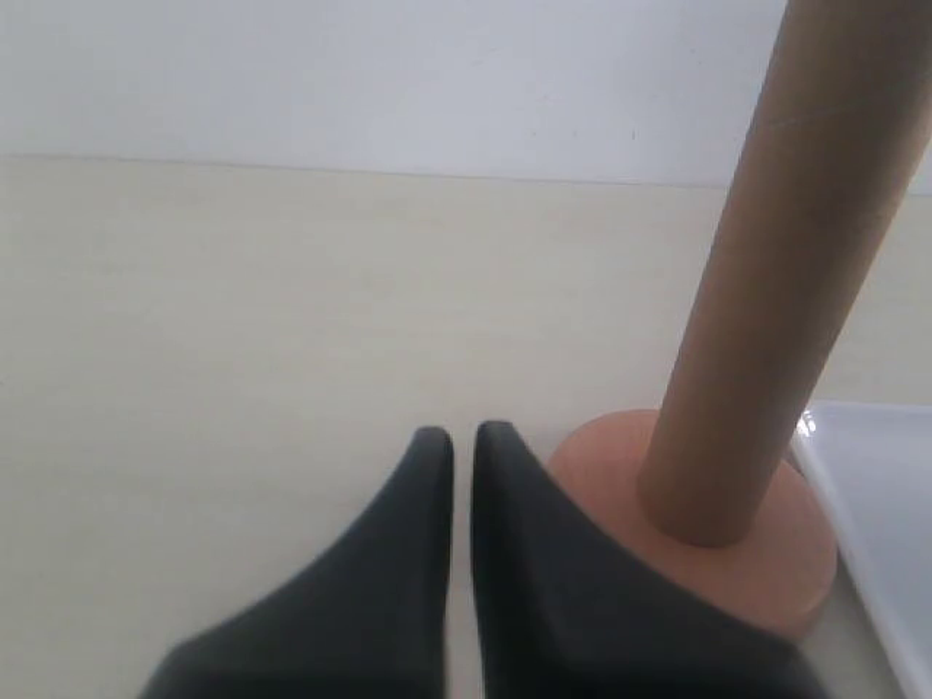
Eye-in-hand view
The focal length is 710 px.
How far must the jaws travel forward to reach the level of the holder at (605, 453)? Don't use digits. twenty centimetres
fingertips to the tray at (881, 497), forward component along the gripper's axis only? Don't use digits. twenty centimetres
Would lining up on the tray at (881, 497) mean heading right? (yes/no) yes
